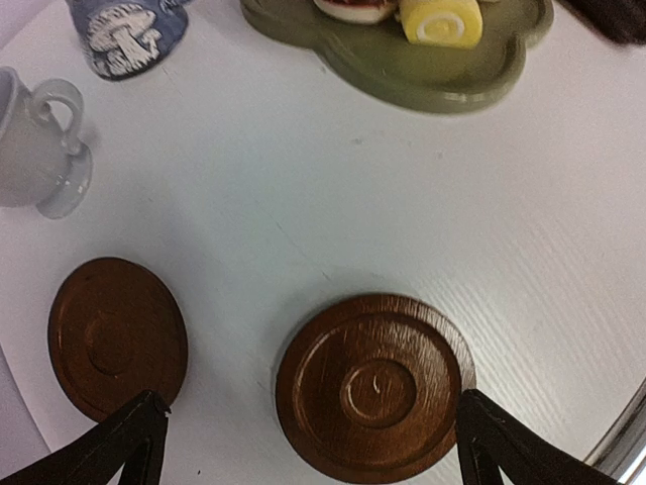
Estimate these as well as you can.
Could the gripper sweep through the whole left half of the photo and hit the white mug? yes
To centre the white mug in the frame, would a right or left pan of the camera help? left
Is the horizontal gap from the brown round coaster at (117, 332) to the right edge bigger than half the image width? yes
